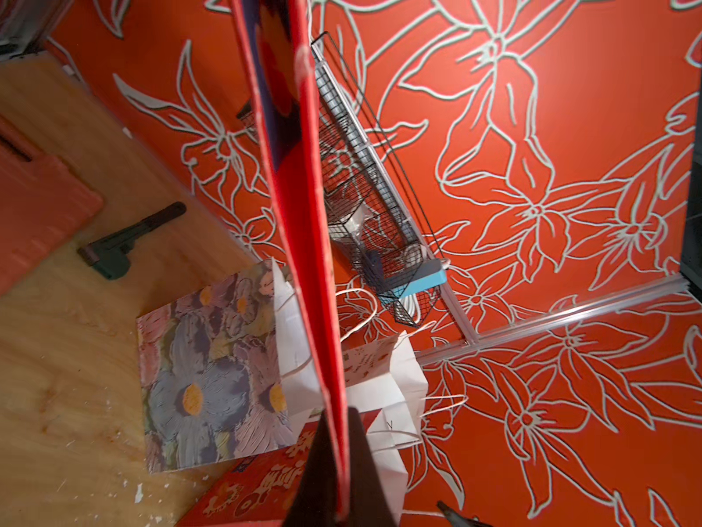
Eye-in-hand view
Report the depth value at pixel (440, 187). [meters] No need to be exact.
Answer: 0.66 meters
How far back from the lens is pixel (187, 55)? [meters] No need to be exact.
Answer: 0.49 meters
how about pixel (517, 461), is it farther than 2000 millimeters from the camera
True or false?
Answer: false
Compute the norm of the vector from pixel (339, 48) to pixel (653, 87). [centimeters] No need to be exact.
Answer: 56 centimeters
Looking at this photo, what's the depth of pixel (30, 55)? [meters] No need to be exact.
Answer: 0.45 meters
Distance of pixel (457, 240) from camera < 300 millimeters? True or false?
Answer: false
